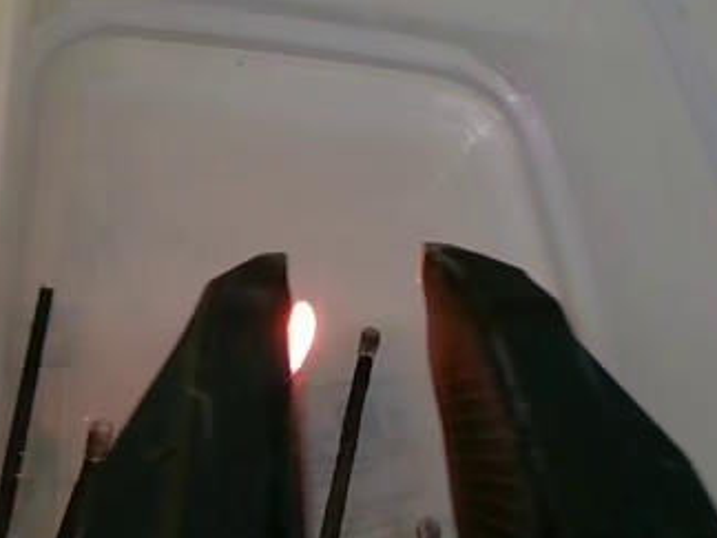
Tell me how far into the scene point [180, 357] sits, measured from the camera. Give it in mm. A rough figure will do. ~75 millimeters
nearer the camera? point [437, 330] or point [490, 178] point [437, 330]
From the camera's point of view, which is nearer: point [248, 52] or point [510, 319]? point [510, 319]
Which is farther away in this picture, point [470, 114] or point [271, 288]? point [470, 114]
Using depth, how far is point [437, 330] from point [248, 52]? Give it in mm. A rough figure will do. ~134 millimeters
